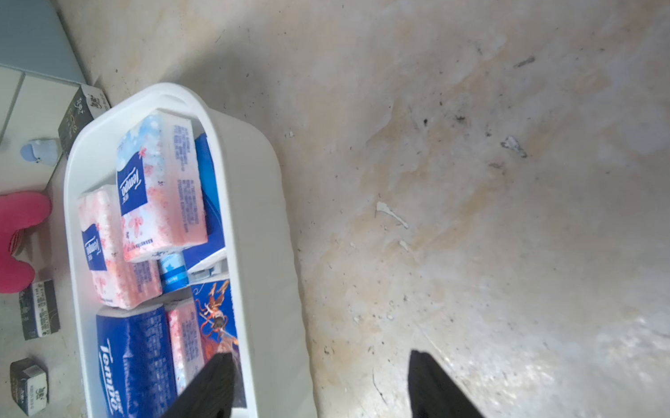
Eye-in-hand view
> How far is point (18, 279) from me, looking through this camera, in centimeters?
32.3 centimeters
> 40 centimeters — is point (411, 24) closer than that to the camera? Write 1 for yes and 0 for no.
1
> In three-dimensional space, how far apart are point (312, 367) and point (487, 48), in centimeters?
19.2 centimeters
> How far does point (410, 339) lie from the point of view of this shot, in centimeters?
16.8 centimeters
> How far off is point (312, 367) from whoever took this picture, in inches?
7.7 inches
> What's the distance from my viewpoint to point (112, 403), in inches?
7.0 inches
